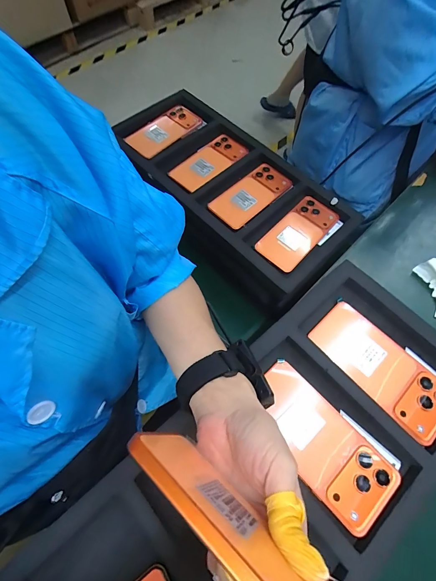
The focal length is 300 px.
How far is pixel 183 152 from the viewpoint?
1.982 feet

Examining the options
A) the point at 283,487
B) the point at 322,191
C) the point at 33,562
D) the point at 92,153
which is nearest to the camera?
the point at 283,487

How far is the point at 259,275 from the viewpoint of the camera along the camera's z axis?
497mm

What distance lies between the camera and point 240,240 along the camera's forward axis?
50.8 centimetres

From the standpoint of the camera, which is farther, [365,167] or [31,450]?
[365,167]

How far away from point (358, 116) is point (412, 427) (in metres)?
0.626

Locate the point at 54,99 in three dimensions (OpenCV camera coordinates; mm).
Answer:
(-104, -121, 191)

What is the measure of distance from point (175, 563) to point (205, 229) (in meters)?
0.441

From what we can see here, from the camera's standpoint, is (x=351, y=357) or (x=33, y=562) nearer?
(x=33, y=562)

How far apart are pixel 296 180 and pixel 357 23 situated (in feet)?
0.847

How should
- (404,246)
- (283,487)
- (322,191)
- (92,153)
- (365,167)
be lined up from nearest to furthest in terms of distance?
1. (283,487)
2. (92,153)
3. (404,246)
4. (322,191)
5. (365,167)

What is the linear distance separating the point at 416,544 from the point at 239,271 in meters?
0.409

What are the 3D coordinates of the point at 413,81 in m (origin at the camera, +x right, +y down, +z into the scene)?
(0.301, -0.323, 0.464)

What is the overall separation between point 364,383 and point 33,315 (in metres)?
0.332

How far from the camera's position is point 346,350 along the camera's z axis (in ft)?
1.157

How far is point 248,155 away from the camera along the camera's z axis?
594 mm

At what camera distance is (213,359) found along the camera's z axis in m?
0.269

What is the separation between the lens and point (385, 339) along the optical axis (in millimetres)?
363

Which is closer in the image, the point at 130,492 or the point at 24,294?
the point at 24,294

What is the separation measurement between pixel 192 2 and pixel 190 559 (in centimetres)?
226.5

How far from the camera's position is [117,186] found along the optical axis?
22.9cm

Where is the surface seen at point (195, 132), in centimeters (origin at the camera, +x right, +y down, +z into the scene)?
(-4.7, -32.7, 62.5)

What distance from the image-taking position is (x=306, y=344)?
353 mm
